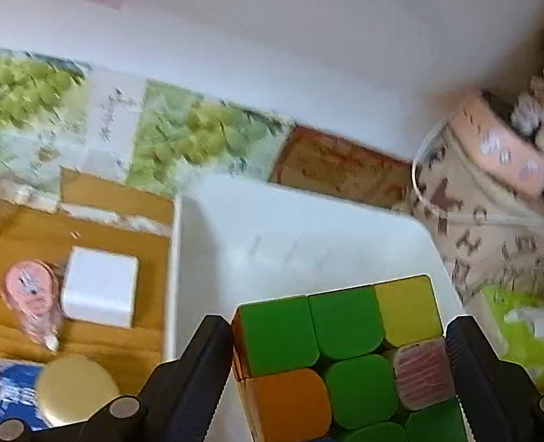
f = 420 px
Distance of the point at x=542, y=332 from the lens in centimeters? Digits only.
33.4
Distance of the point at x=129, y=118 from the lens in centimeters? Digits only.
41.1
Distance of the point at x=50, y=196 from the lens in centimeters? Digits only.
36.8
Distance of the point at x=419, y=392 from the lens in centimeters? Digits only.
9.6
